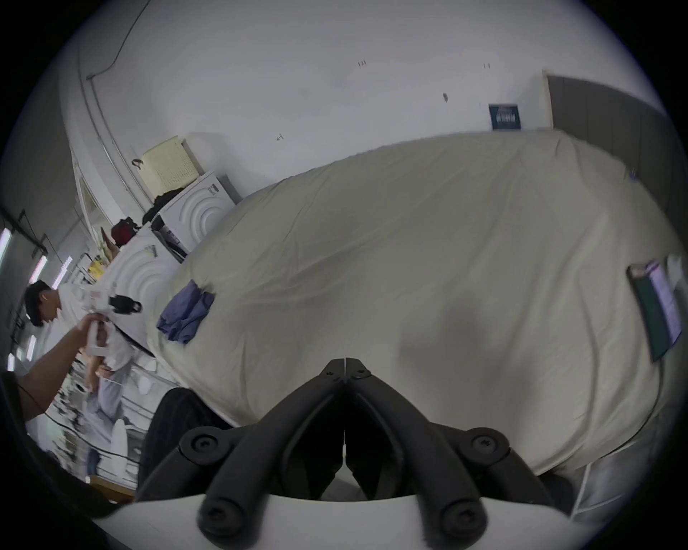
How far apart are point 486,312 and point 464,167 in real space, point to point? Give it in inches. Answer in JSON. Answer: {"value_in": 17.0}
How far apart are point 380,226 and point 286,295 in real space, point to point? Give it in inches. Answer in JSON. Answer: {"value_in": 8.9}
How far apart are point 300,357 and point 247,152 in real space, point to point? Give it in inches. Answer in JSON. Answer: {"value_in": 58.6}
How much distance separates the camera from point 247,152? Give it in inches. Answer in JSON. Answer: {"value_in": 46.2}
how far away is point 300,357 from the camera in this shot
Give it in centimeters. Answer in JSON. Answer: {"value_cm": 26.3}
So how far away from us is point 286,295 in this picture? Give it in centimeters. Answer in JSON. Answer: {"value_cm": 36.1}
